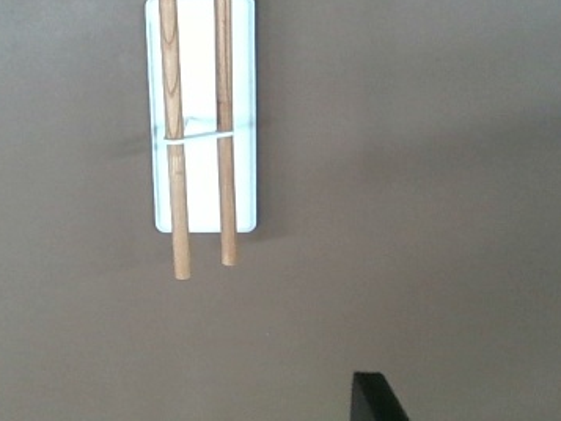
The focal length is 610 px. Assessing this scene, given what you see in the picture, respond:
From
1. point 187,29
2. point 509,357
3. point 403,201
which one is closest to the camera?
point 187,29

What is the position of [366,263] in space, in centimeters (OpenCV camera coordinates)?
(9.0, 5.5, 66.7)

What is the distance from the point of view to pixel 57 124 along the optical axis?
0.604m

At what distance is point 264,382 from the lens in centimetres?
70.3

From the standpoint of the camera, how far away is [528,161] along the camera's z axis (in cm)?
64.4

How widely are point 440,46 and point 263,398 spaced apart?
0.426 metres

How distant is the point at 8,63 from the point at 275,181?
0.298 metres

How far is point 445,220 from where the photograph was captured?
2.159 ft

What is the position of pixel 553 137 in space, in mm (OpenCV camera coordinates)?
(272, -74, 639)

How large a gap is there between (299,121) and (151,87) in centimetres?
15.2

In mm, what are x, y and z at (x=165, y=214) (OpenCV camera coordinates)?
(-121, 4, 633)

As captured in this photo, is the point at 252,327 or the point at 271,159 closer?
the point at 271,159

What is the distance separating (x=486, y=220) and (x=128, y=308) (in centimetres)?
39.4

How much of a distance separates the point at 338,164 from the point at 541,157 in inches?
8.01

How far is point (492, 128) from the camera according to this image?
2.075 feet

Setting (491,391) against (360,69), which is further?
(491,391)

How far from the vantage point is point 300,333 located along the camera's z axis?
688 millimetres

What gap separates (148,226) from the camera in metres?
0.642

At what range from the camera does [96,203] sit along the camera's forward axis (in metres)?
0.631

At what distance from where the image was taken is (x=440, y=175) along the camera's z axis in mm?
643

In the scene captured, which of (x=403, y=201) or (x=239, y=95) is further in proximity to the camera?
(x=403, y=201)

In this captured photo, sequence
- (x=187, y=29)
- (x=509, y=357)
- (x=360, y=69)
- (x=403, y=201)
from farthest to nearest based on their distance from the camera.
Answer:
(x=509, y=357)
(x=403, y=201)
(x=360, y=69)
(x=187, y=29)

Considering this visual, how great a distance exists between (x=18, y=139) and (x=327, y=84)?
323mm
